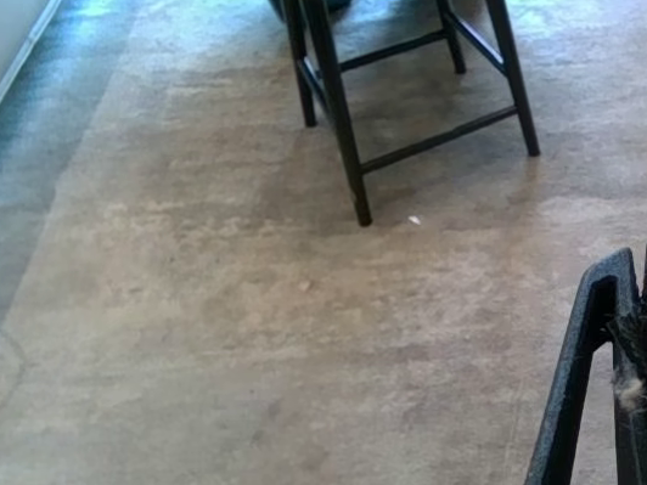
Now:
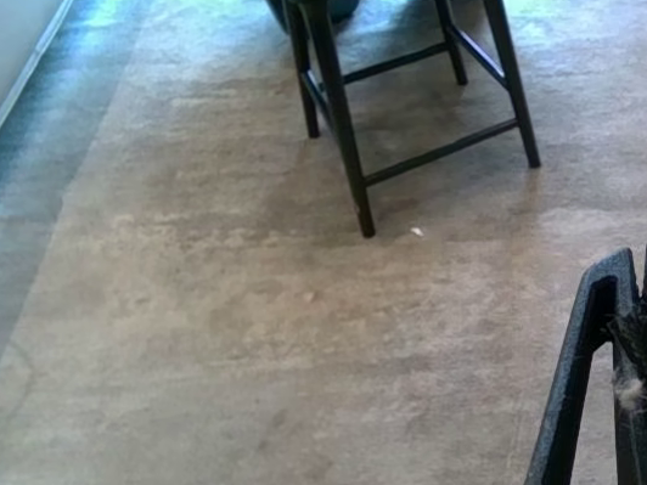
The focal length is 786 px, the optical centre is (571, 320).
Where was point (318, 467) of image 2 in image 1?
[313, 457]
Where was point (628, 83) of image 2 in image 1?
[628, 71]
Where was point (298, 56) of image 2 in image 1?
[294, 43]
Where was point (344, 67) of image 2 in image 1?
[341, 55]
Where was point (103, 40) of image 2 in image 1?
[98, 30]
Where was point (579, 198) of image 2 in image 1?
[579, 187]
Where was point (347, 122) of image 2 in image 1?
[343, 110]
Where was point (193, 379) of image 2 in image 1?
[187, 369]
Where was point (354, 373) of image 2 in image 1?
[350, 363]
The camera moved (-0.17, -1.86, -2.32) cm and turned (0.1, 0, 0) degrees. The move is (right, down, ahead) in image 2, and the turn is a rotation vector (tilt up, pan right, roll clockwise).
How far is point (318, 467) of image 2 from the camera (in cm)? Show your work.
Same point in image 1: (313, 457)
Lens distortion: small
Corrected for the turn = (313, 457) rotated by (-0.1, 0, 0) degrees = (313, 458)
Parallax in y = 458 − 467 = -9 px, too small to triangulate
Depth by eye ≈ 131.6 cm
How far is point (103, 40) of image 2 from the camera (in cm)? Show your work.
Same point in image 1: (98, 30)
Lens distortion: too large to triangulate
Depth by eye ≈ 211.5 cm
